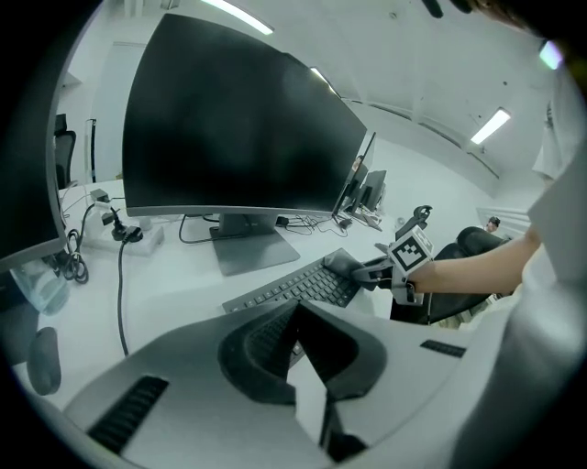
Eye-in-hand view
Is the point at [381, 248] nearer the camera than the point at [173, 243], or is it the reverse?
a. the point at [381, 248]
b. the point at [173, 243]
b
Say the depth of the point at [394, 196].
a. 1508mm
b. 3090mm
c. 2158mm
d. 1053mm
b
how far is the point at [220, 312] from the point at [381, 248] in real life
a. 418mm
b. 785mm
b
